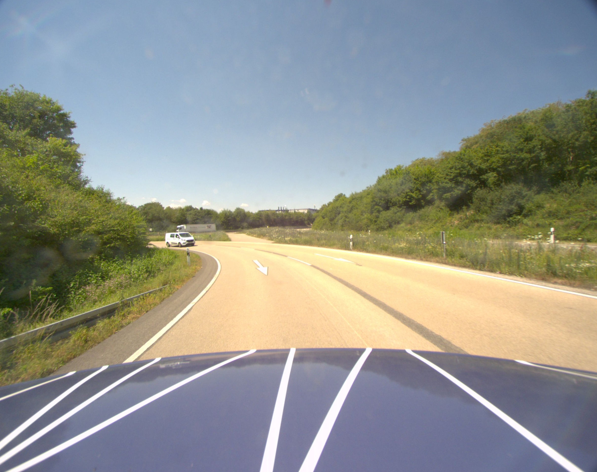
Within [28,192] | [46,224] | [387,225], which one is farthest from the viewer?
[387,225]

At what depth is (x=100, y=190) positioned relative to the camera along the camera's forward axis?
1580 cm

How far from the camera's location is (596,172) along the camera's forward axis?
800 inches

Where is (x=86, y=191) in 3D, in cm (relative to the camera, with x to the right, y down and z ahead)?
(-1325, -274, 1370)

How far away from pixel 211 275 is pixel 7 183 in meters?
6.78

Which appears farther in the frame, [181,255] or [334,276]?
[181,255]

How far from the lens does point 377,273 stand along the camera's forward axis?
26.2 feet

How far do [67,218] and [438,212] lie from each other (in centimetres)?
3915

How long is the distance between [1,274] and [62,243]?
1.64 metres

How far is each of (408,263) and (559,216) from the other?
61.5 ft

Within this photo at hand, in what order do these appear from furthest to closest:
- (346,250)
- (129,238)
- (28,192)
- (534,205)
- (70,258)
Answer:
(534,205) → (346,250) → (129,238) → (28,192) → (70,258)

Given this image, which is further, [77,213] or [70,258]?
[77,213]

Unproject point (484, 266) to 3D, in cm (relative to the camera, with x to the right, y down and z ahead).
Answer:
(568, 94, 701)

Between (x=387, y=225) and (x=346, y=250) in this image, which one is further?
(x=387, y=225)

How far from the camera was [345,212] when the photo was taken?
2377 inches

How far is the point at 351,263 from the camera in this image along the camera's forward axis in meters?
10.5

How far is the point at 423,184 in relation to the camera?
3890 centimetres

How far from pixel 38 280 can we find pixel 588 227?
101 ft

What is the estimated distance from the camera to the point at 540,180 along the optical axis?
23.9 meters

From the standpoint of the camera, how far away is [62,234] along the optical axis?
23.9ft

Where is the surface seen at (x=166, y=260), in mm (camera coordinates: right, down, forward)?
(-8201, 1536, 13751)

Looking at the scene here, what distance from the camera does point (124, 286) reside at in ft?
25.0

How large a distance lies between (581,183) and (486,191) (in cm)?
802
